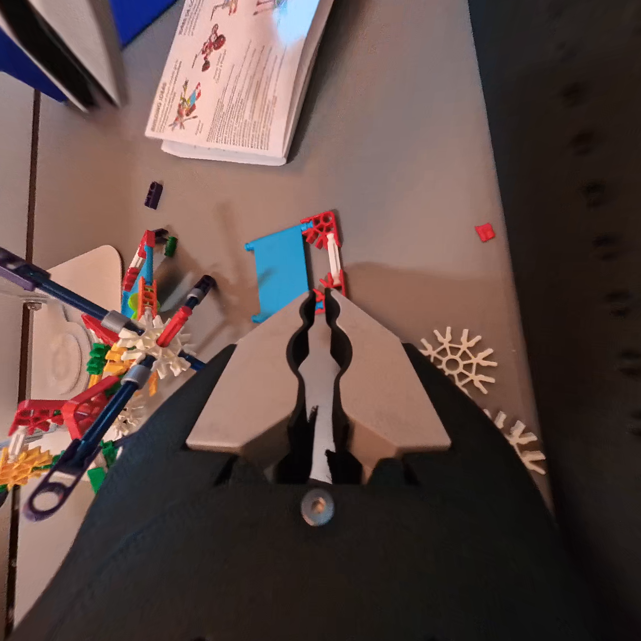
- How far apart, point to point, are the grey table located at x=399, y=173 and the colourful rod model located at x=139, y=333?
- Taking depth into account, the grey table located at x=399, y=173 and the colourful rod model located at x=139, y=333 are 171mm apart.
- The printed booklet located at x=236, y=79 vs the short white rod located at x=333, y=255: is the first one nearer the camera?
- no
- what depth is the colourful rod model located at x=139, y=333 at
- The scene depth at the colourful rod model located at x=139, y=333 is 142mm.
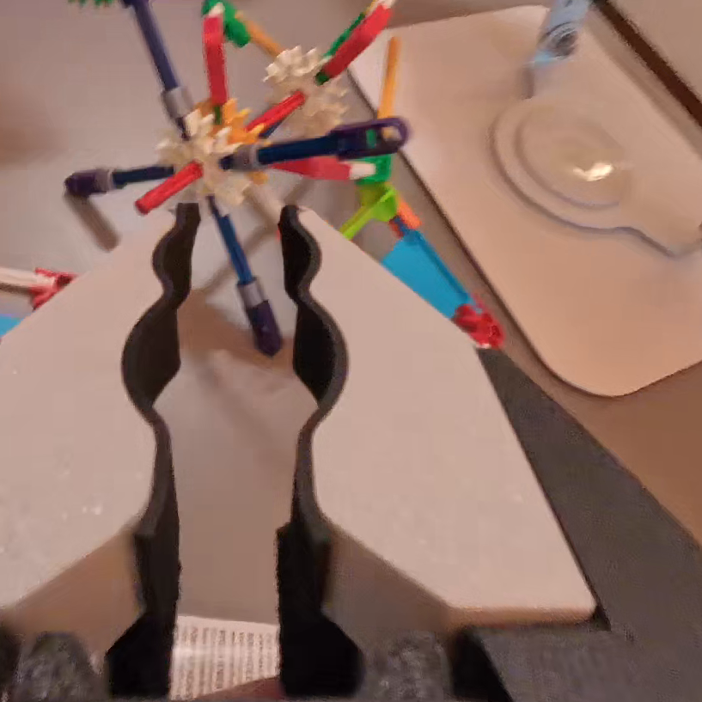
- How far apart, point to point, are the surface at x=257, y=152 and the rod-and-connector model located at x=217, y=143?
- Taking depth into account, the surface at x=257, y=152 and the rod-and-connector model located at x=217, y=143 are 16mm apart.
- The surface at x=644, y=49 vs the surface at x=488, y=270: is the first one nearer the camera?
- no
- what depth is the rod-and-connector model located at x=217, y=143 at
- The scene depth at the rod-and-connector model located at x=217, y=143 is 221mm.
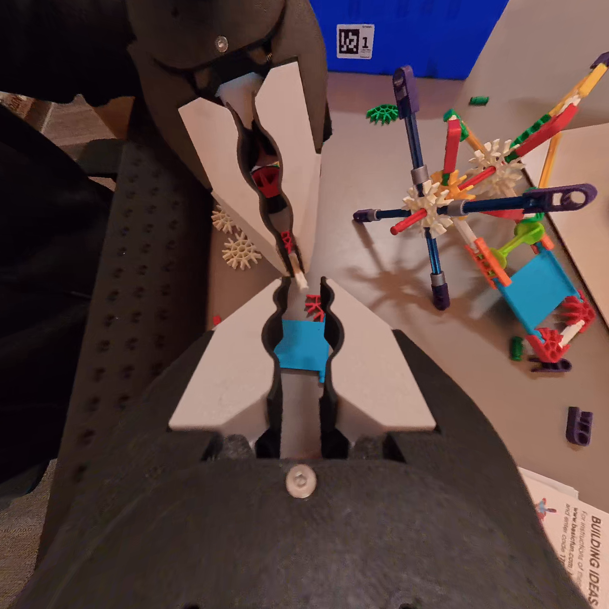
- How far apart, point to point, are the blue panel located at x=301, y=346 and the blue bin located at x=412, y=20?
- Taking depth into account, the blue panel located at x=301, y=346 and the blue bin located at x=412, y=20 are 336mm apart.
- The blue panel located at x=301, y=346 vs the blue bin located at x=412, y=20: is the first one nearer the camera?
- yes
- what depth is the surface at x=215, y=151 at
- The scene depth at the surface at x=215, y=151 is 133mm.
